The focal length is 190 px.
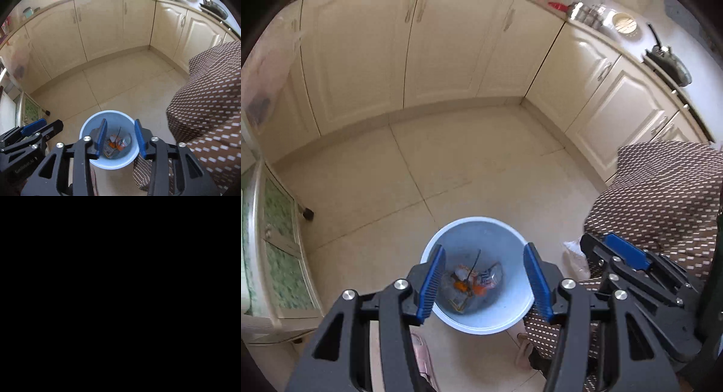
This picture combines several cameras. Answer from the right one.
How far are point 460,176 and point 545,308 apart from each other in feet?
2.354

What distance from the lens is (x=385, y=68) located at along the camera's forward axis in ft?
1.706

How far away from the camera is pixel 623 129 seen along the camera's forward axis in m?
0.729

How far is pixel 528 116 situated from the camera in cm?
117.0

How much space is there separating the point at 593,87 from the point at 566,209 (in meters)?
0.714

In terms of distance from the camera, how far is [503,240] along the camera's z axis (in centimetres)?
43.4

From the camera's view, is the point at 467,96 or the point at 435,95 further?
the point at 467,96

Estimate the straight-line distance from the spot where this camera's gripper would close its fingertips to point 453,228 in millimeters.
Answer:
251

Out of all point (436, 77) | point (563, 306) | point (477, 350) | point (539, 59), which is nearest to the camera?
point (563, 306)

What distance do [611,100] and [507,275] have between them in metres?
0.992

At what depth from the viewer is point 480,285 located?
489 millimetres

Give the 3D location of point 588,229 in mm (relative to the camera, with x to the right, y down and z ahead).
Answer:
(212, 56, 333)

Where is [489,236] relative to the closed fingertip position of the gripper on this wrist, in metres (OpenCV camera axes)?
(0.014, 0.050, 0.313)

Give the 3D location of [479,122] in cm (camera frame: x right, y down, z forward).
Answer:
(-1.9, -44.2, 97.5)

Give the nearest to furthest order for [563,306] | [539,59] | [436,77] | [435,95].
[563,306]
[436,77]
[435,95]
[539,59]

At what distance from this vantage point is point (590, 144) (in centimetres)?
93.8

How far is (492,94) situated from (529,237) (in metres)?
0.857

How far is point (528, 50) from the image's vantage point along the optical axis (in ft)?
2.574

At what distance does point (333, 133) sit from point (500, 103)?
3.313 ft

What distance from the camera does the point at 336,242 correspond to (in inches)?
18.84

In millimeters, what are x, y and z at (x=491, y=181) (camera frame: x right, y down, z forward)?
(35, -89, 797)

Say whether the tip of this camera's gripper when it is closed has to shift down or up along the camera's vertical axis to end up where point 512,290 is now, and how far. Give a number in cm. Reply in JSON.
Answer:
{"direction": "down", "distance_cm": 19.2}

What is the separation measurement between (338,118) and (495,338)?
1.047 m

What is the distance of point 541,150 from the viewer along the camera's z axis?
1.018 m

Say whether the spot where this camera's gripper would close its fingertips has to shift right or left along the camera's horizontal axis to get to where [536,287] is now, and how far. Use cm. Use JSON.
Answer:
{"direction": "right", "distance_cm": 2.9}

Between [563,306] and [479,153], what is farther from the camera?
[479,153]

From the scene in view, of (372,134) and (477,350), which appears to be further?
(372,134)
